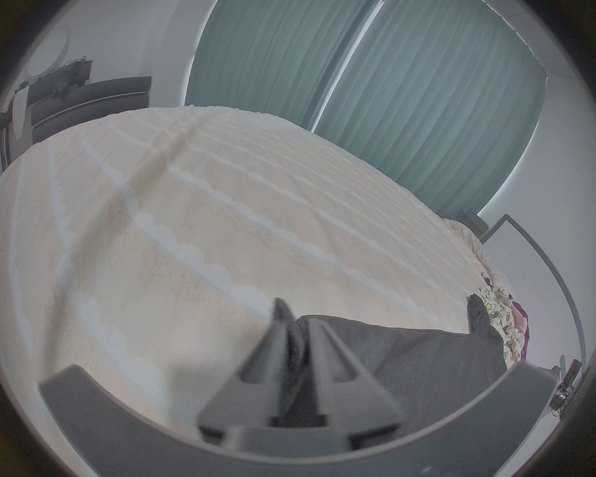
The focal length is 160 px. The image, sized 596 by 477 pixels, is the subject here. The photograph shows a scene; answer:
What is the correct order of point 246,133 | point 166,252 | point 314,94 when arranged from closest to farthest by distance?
point 166,252 < point 246,133 < point 314,94

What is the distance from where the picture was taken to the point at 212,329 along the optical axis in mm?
82

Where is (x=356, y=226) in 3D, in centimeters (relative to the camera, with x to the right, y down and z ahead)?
(9.4, -1.9, 24.7)

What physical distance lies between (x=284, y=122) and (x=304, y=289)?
1042 millimetres

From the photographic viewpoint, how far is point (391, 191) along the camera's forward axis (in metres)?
0.629

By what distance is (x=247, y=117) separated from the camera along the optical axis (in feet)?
1.915

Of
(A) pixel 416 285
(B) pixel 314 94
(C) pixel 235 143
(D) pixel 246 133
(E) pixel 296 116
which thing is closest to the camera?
(A) pixel 416 285

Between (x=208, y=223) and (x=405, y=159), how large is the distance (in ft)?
5.162

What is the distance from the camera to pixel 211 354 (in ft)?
0.237

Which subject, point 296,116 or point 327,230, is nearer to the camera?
point 327,230

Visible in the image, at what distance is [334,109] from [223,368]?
157.2 cm

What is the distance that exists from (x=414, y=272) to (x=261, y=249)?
249mm

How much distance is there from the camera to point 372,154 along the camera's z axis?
1.210m

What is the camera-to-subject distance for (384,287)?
0.567ft

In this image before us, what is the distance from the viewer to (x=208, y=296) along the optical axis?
3.73 inches

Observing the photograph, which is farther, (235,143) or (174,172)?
(235,143)

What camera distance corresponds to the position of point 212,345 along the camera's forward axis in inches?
2.98

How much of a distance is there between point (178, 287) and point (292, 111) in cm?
159.9

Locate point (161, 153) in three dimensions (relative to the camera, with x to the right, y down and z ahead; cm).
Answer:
(-18.8, -11.7, 16.4)

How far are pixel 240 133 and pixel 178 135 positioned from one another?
0.179 m

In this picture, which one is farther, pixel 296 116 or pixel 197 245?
pixel 296 116

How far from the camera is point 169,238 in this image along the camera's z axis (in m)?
0.108

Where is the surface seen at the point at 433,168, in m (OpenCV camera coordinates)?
(1.205, -0.620, 1.085)
